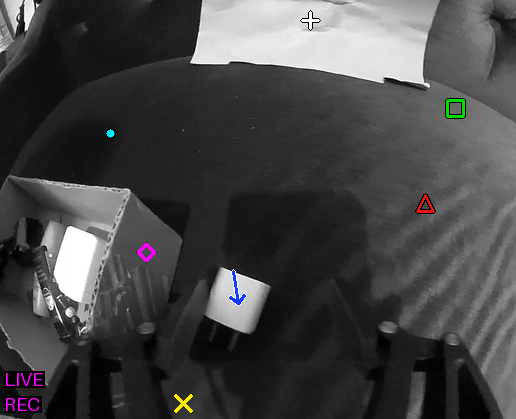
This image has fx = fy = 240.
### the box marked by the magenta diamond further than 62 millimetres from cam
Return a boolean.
True

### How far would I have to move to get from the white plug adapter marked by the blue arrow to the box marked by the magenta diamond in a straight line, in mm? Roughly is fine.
Roughly 56 millimetres.

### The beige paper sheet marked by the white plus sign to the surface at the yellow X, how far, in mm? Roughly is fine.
Roughly 395 millimetres.

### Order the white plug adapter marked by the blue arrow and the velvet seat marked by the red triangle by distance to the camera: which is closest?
The white plug adapter.

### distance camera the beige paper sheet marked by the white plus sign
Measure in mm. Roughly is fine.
Roughly 218 millimetres.

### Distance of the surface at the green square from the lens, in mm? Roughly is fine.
Roughly 189 millimetres.

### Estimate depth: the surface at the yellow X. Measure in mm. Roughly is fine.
Roughly 107 millimetres.

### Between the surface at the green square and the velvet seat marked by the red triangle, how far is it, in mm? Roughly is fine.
Roughly 173 millimetres.

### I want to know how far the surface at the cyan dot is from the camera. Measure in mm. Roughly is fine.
Roughly 224 millimetres.

